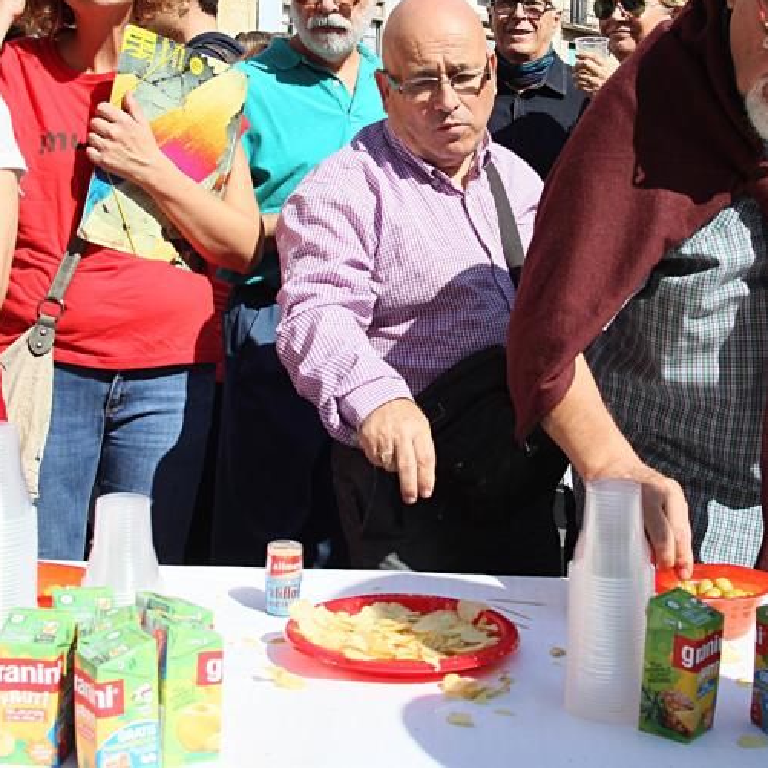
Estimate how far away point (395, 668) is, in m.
1.502
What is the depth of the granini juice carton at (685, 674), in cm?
135.6
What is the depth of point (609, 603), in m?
1.399
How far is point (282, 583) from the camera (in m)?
1.702
